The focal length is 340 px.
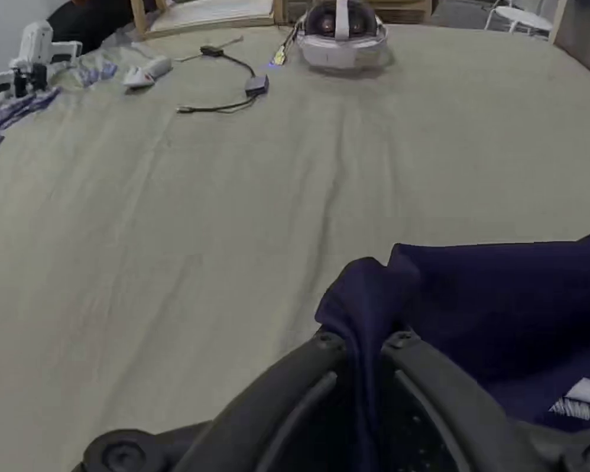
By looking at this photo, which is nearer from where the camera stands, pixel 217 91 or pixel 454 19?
pixel 217 91

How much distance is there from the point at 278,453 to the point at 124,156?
0.527 meters

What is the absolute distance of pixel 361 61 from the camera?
57.3 cm

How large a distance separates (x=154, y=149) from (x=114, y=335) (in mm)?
291

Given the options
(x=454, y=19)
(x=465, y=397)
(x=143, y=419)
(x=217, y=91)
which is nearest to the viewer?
(x=465, y=397)

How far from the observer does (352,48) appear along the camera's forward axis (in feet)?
1.802

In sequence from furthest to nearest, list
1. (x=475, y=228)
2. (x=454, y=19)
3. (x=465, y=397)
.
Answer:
(x=454, y=19)
(x=475, y=228)
(x=465, y=397)

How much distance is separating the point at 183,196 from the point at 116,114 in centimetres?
30.7

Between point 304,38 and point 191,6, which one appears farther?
point 191,6

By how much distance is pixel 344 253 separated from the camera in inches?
13.93

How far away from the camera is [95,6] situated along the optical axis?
966 millimetres

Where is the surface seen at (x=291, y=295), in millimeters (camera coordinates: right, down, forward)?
(-4, 58, 330)

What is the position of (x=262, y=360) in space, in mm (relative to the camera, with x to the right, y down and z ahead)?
(-32, 112, 294)

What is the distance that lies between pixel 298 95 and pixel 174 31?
0.745 m

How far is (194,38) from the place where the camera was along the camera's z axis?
2.612 feet

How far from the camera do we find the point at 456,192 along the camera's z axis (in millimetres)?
390

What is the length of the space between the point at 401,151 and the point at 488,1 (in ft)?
12.293

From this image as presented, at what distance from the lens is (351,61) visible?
1.866ft

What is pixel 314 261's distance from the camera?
350mm

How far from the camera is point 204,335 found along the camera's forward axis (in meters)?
0.311

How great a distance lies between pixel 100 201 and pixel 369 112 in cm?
43.3

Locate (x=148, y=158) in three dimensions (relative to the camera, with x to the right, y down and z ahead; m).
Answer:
(-0.226, -0.107, 0.477)
